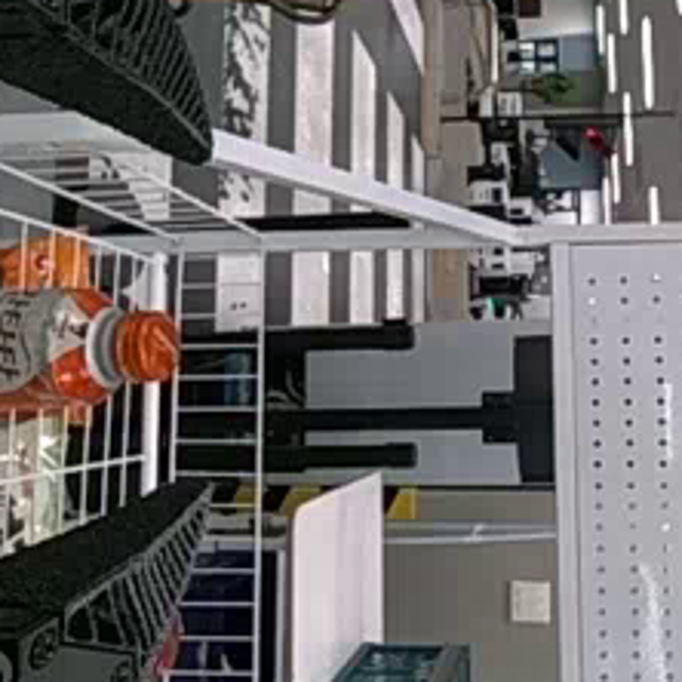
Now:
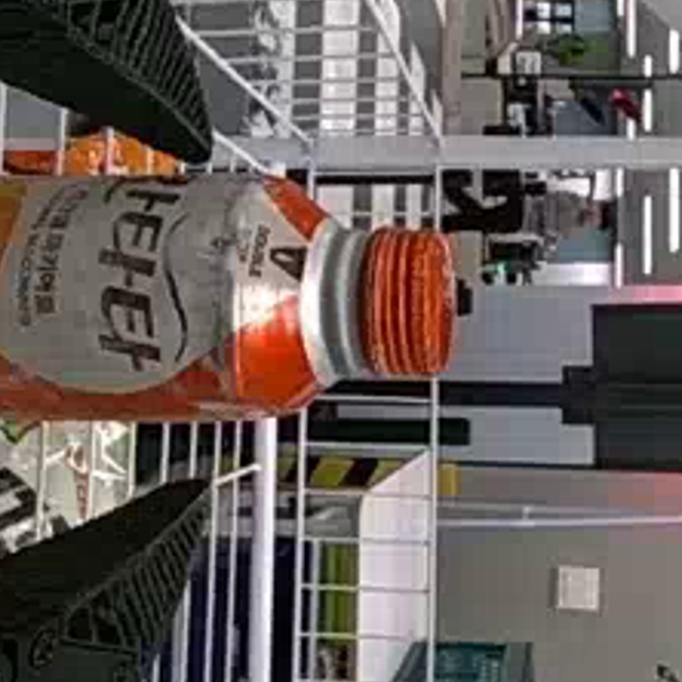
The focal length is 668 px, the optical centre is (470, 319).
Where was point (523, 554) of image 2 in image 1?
[477, 570]
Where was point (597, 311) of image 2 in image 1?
[519, 343]
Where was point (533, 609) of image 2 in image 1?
[488, 622]
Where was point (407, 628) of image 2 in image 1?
[349, 632]
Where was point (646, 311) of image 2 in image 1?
hidden
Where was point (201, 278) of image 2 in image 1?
[36, 337]
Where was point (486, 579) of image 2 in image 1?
[445, 595]
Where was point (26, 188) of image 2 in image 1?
out of view
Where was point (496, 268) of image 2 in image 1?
[484, 302]
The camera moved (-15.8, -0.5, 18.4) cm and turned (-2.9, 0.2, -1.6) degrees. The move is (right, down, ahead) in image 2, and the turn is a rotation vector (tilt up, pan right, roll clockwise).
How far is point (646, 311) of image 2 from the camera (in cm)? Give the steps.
Same point in image 1: hidden, so can't triangulate
Depth: about 132.8 cm
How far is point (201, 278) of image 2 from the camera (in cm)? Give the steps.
Same point in image 1: (36, 337)
Lens distortion: small
With the camera's turn undone = (36, 337) rotated by (2.9, -0.2, 1.6) degrees = (33, 291)
Parallax in x = 33 - 201 = -168 px
Pixels from centre = 33 - 470 = -437 px
Depth = (focal length * move right - pixels from centre * move ahead) / parallax = (668 * (-15.8) - (-437) * 18.4) / (-168) = (-10554.4 - (-8040.8)) / (-168) = -2513.6 / (-168) = 15.0 cm
